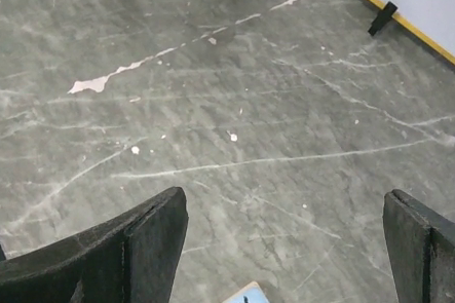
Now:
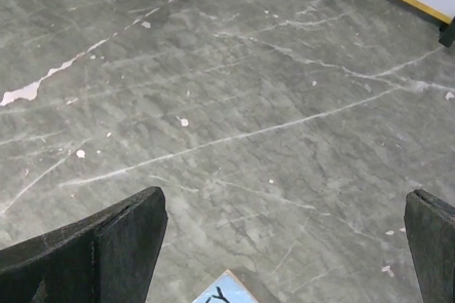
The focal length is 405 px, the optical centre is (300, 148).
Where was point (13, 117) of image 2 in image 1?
[79, 105]
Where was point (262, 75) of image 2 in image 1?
[310, 106]
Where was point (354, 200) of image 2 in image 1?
[377, 237]
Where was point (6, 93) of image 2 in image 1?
[77, 82]
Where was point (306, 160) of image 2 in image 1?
[339, 192]
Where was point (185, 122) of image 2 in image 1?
[234, 137]
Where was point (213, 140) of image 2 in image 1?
[257, 158]
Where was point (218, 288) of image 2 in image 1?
[245, 297]
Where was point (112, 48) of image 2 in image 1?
[178, 57]
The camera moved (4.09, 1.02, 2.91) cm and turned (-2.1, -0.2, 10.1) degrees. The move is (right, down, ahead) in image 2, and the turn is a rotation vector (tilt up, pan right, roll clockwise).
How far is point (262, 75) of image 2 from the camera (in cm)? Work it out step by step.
Match in image 1: (310, 106)
Lens distortion: small
With the camera's turn undone = (310, 106) rotated by (2.1, 0.2, -10.1) degrees = (303, 90)
Shift in x = 303 - 262 = 41 px
Pixels from centre = 303 - 300 = 3 px
Depth = (focal length · move right - pixels from centre · move ahead) / shift = (405 · 4.09 - 3 · 2.91) / 41 = (1656.45 - 8.73) / 41 = 1647.72 / 41 = 40.2 cm
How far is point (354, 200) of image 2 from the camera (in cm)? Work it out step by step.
Match in image 1: (377, 237)
Lens distortion: small
With the camera's turn undone = (377, 237) rotated by (2.1, 0.2, -10.1) degrees = (391, 207)
Shift in x = 391 - 354 = 37 px
Pixels from centre = 391 - 300 = 91 px
Depth = (focal length · move right - pixels from centre · move ahead) / shift = (405 · 4.09 - 91 · 2.91) / 37 = (1656.45 - 264.81) / 37 = 1391.64 / 37 = 37.6 cm
